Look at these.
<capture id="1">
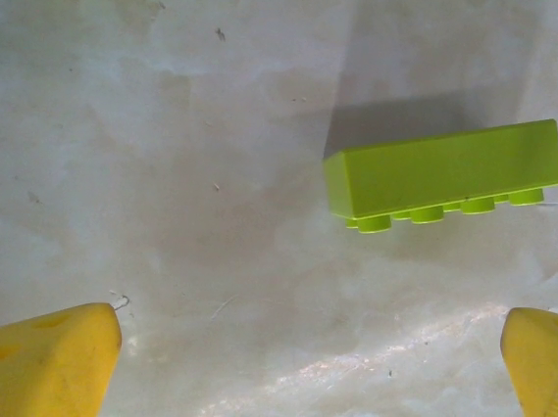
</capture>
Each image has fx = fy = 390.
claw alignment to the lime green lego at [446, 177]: right by 4 cm, up by 3 cm
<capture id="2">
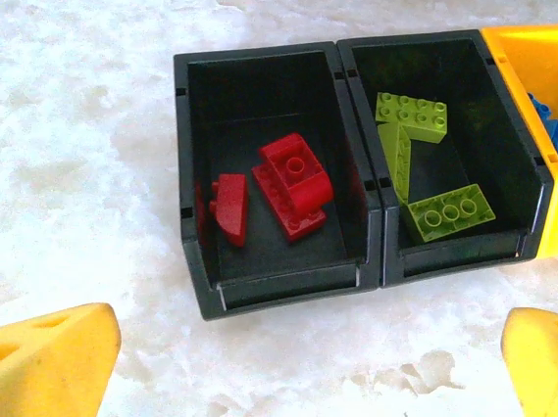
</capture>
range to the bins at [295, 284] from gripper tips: 16 cm
